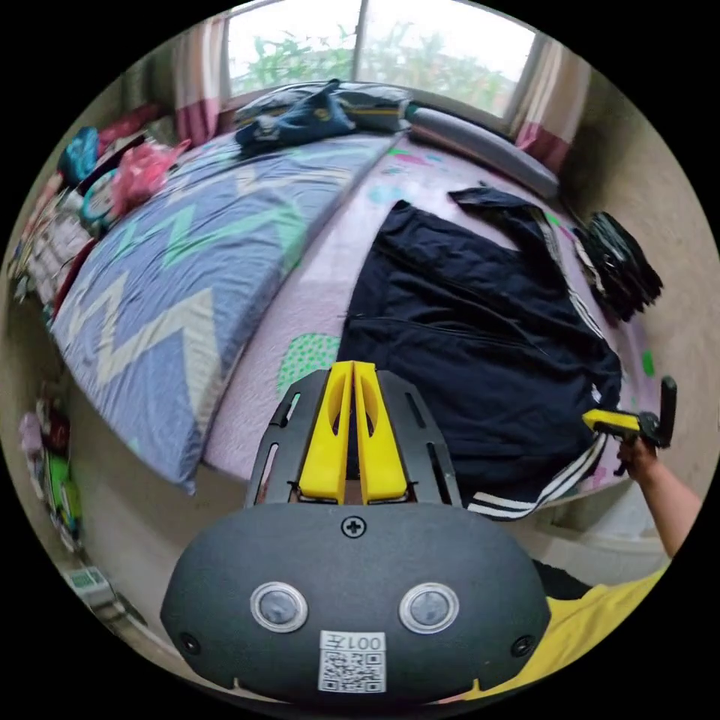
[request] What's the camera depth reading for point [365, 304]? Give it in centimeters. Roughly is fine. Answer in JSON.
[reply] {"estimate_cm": 38}
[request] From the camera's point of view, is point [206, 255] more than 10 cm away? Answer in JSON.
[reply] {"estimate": true}
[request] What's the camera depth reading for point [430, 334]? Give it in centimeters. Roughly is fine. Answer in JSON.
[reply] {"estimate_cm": 36}
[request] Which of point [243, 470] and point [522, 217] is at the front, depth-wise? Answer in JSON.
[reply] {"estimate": "point [243, 470]"}
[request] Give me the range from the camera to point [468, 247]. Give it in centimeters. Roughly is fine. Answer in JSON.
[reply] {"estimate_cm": 45}
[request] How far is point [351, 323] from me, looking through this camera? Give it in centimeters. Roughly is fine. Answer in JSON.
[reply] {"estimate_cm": 36}
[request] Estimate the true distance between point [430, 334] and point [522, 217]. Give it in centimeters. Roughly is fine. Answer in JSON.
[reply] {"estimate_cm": 65}
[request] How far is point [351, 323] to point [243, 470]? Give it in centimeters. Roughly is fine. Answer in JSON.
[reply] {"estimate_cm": 30}
